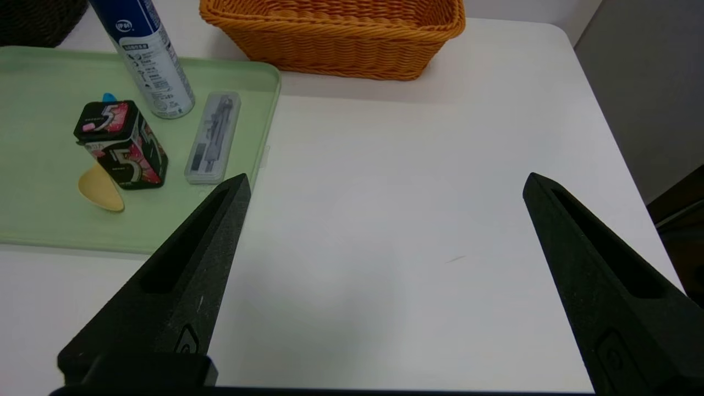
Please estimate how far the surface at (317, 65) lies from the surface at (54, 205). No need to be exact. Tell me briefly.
approx 317 millimeters
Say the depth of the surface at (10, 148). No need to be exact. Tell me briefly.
Roughly 376 millimeters.
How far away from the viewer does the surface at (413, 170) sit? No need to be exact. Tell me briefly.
378 millimeters or so.
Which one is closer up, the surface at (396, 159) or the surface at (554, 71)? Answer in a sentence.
The surface at (396, 159) is closer to the camera.
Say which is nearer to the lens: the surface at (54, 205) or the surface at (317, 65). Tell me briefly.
The surface at (54, 205), I think.
